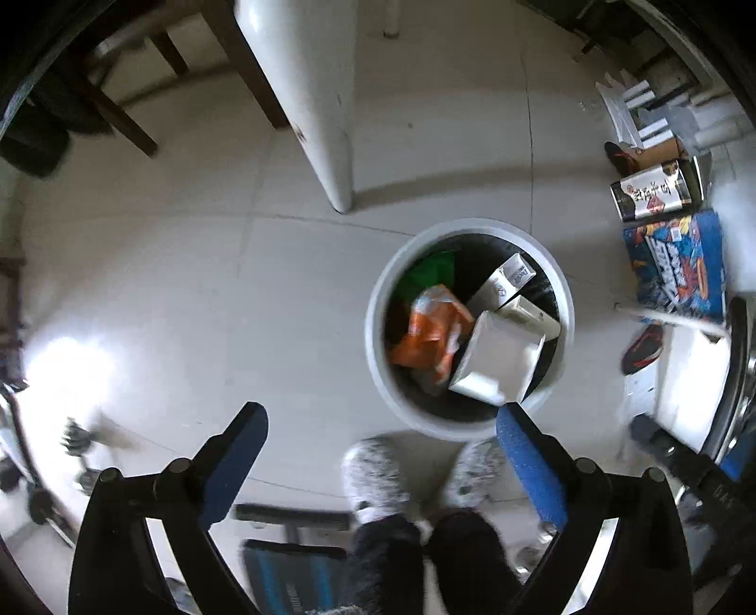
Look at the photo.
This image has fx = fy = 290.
orange snack bag (x, y): (428, 331)
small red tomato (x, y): Can't see any small red tomato.
white carton position in the image: (501, 364)
round white trash bin position in the image: (468, 426)
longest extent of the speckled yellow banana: Speckled yellow banana not found.
